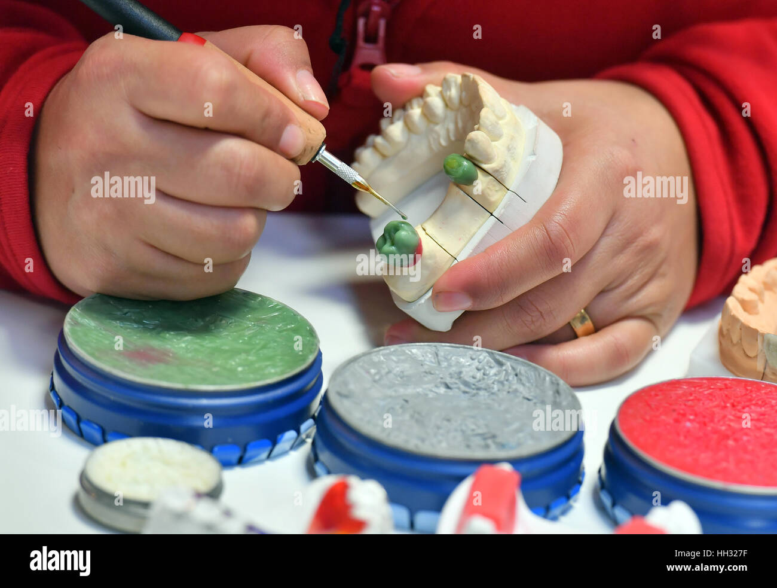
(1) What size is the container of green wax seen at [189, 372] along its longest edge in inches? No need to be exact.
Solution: Roughly 3 inches
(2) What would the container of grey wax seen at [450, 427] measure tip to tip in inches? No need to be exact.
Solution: Roughly 3 inches
